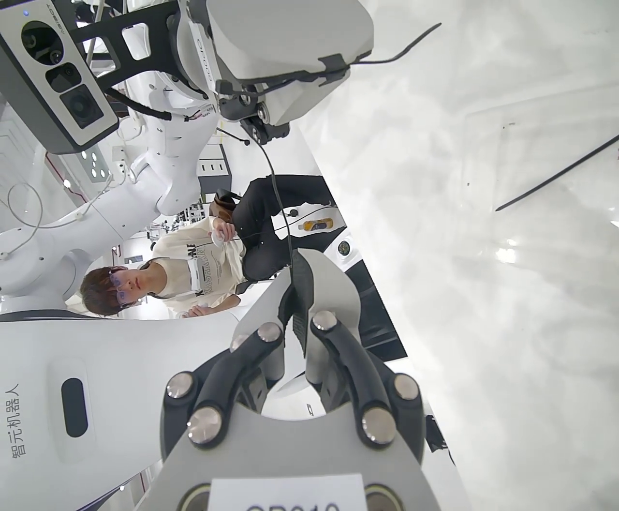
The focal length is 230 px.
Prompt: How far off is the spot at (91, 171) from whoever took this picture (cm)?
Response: about 341.6 centimetres

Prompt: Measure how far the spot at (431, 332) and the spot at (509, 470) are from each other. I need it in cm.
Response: about 13.3 centimetres

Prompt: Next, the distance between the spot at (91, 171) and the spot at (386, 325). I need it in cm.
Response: about 463.2 centimetres

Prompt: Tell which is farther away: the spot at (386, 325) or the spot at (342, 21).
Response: the spot at (386, 325)

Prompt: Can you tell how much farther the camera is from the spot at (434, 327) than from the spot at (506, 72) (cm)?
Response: about 10.4 centimetres

